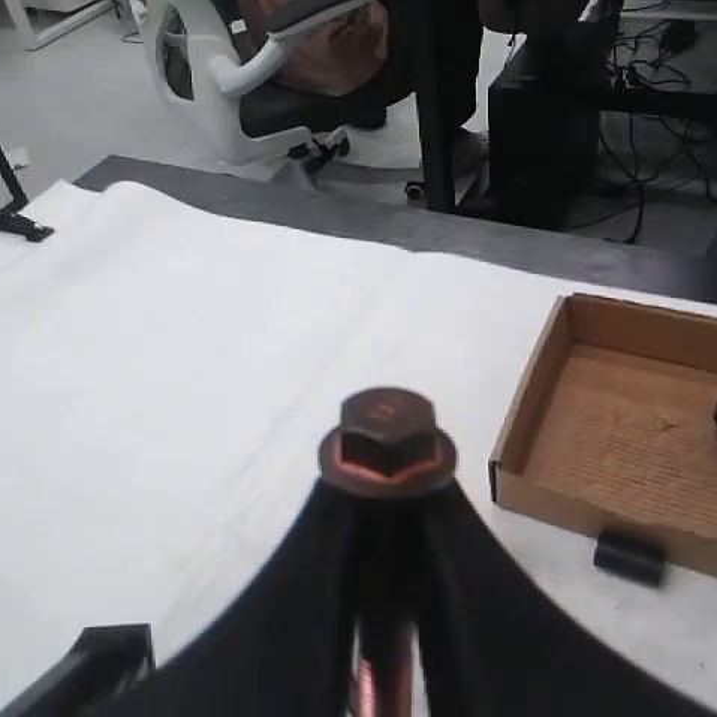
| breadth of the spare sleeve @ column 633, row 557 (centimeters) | 2.0 |
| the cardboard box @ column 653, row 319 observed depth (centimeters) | 48.5 |
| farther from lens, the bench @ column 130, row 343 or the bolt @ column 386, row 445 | bench |
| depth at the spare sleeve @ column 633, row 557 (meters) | 0.383 |
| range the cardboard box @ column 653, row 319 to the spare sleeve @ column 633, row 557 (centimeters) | 16.7 |
